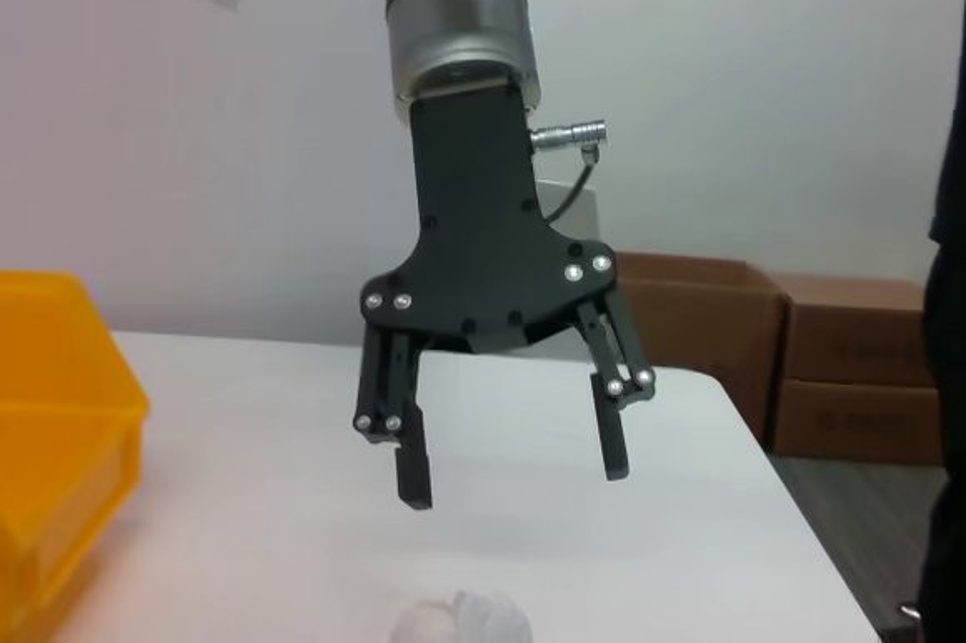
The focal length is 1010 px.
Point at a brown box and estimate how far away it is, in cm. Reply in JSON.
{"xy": [838, 422], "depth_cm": 261.8}
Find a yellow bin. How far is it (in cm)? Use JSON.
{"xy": [72, 397], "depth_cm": 46.3}
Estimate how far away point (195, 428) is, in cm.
60.3
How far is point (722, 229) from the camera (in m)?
2.909
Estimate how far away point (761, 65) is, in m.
2.807
